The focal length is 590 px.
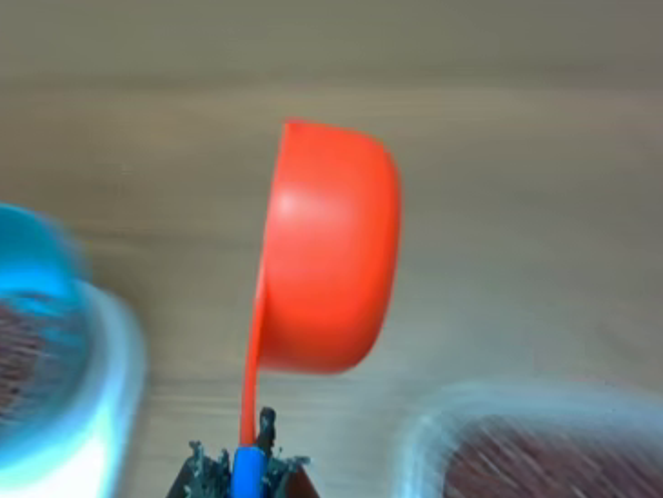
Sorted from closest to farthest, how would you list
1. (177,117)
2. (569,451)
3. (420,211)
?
(569,451) < (420,211) < (177,117)

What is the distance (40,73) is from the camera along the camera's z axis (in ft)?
1.827

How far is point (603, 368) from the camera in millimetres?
372

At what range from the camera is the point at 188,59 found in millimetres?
522

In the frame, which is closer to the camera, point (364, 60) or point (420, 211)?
point (420, 211)

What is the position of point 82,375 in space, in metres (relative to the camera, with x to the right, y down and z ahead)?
(-0.151, 0.076, 0.339)

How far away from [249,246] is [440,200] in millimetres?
145

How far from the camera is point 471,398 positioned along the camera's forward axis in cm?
37.1

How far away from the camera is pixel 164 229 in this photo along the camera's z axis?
0.462 m

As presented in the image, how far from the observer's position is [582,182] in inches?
17.32

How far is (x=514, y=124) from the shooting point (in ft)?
1.549

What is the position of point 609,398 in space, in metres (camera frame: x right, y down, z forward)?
(0.161, 0.088, 0.362)

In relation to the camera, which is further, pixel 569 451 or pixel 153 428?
pixel 153 428

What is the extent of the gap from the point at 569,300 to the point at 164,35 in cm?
38.3

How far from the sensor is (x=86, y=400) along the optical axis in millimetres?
344

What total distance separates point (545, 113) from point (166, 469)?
37.9 cm

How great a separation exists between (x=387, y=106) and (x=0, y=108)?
0.383m

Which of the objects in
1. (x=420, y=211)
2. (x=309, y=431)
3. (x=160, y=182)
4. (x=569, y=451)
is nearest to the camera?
(x=569, y=451)

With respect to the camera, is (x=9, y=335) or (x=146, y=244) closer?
(x=9, y=335)

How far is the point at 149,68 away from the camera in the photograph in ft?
1.751

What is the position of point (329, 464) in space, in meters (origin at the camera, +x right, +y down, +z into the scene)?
(-0.002, 0.132, 0.359)

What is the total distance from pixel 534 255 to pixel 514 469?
0.162 metres
